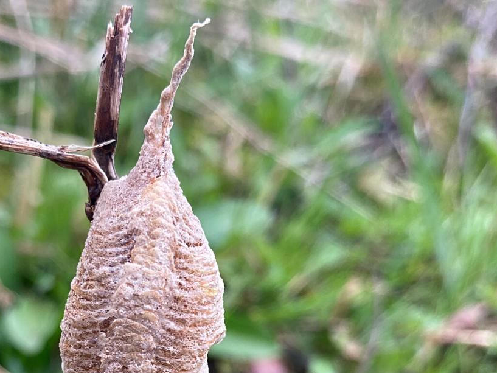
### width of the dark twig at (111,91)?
That'd be about 0.2 cm.

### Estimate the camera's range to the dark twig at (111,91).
Maybe 8.7 cm.

